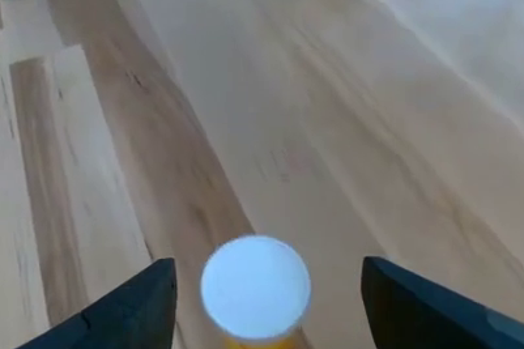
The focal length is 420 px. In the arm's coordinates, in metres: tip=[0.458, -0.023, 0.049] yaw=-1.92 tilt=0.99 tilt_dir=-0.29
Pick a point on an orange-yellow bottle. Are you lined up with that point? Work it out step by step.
Orange-yellow bottle: pixel (255, 277)
Spot straight below the gripper: (276, 274)
Error right in the image: about -0.006 m
Error up in the image: about -0.005 m
Image right, in the arm's axes = (cos(yaw), sin(yaw)) = (cos(-1.92), sin(-1.92)) = (-0.342, -0.940)
Image up, in the arm's axes = (-sin(yaw), cos(yaw)) = (0.940, -0.342)
Move = error right * image right + error up * image up = -0.006 * (-0.342, -0.940) + (-0.005) * (0.940, -0.342) = (-0.003, 0.007) m
Goal = tip + move = (0.458, -0.023) + (-0.003, 0.007) = (0.455, -0.016) m
Distance to move = sqrt((-0.003)^2 + 0.007^2) = 0.008 m
Lined up (within 0.02 m)? 0.008 < 0.02, so yes
